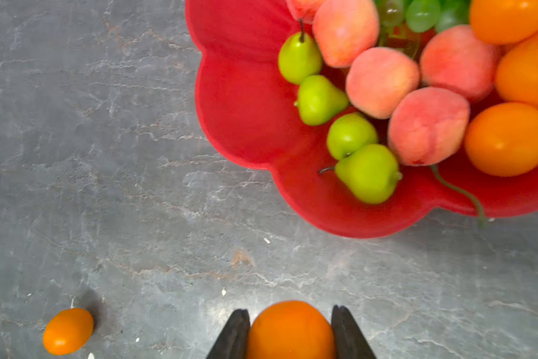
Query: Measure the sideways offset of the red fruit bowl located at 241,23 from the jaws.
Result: Left by 3.8 centimeters
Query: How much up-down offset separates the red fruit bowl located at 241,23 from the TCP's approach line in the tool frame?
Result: Up by 10.1 centimeters
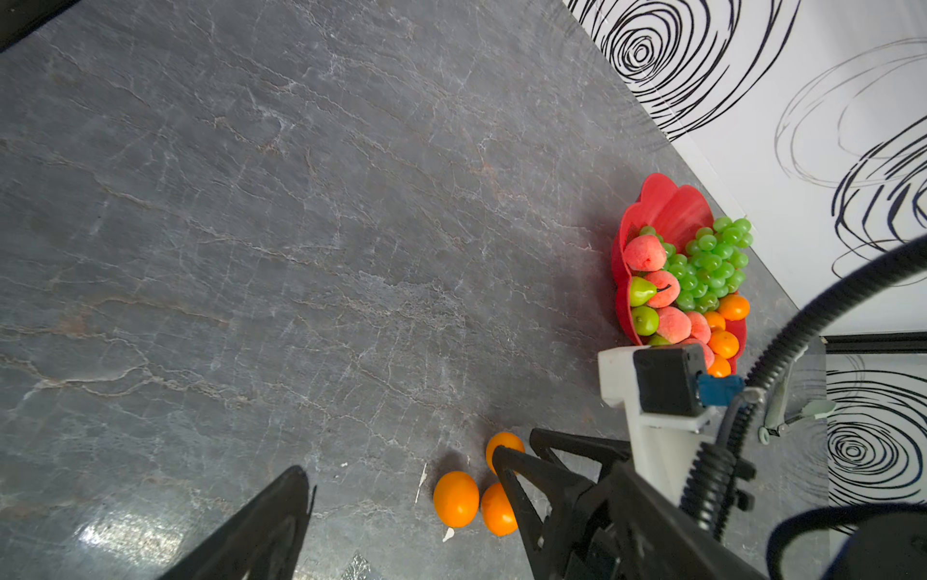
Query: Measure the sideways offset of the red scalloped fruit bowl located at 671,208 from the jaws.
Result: Right by 27.0 centimeters
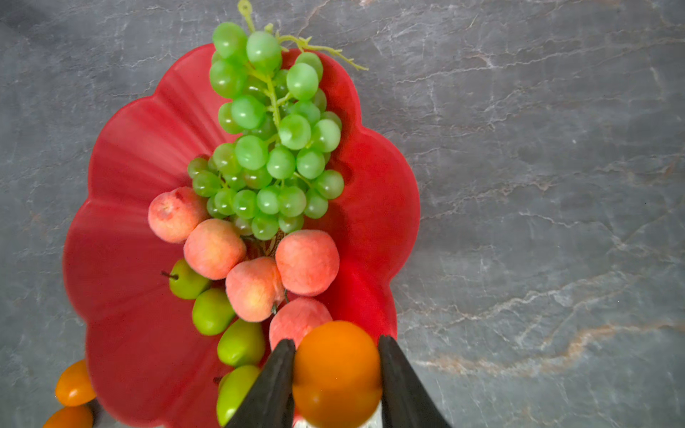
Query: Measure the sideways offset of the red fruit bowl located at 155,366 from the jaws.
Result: Left by 12.8 centimeters
